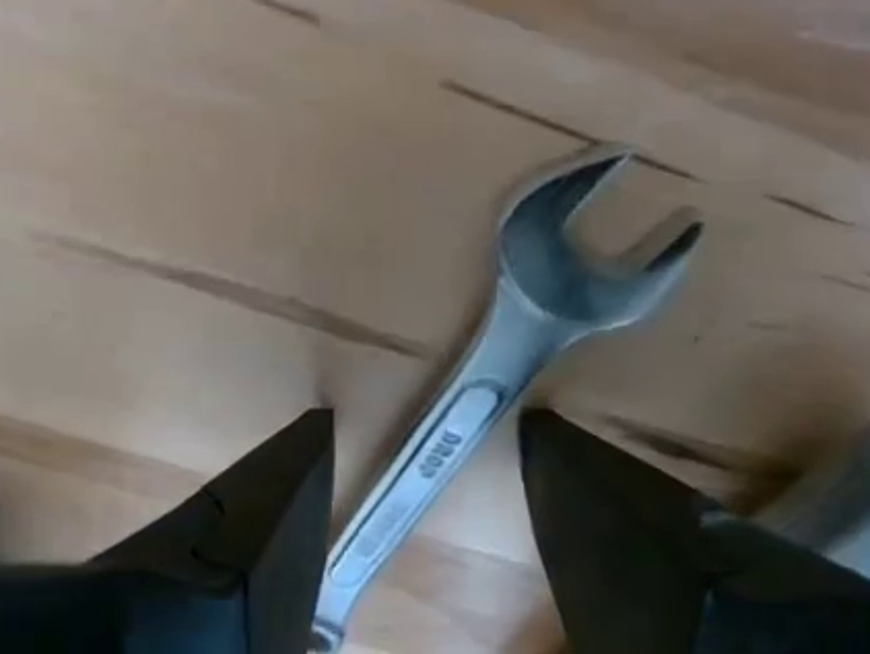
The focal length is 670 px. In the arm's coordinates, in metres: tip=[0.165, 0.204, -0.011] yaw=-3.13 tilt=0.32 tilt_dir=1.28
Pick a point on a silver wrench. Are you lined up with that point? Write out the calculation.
Silver wrench: pixel (499, 378)
Going straight down, the gripper lands at: (431, 428)
Offset right in the picture: about 0.008 m
Offset up in the picture: about 0.020 m
Picture right, in the arm's axes = (cos(yaw), sin(yaw)) = (cos(-3.13), sin(-3.13)) = (-1.000, -0.012)
Picture up, in the arm's axes = (-sin(yaw), cos(yaw)) = (0.012, -1.000)
Move = offset right * picture right + offset up * picture up = 0.008 * (-1.000, -0.012) + 0.020 * (0.012, -1.000) = (-0.008, -0.020) m
Target = tip + move = (0.165, 0.204) + (-0.008, -0.020) = (0.157, 0.184) m
Distance to move = sqrt((-0.008)^2 + (-0.020)^2) = 0.022 m
Lined up (within 0.02 m)? 0.022 >= 0.02, so no
